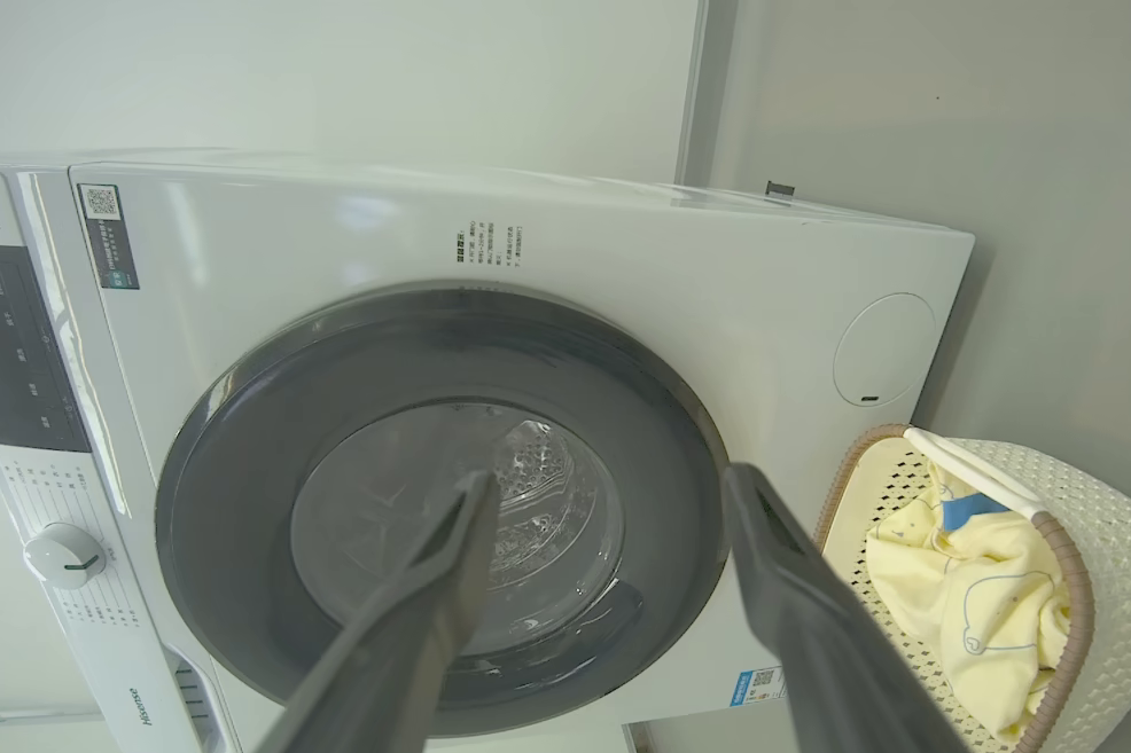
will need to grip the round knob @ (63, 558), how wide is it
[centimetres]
roughly 5.3 centimetres
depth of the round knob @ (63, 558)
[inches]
roughly 17.3 inches
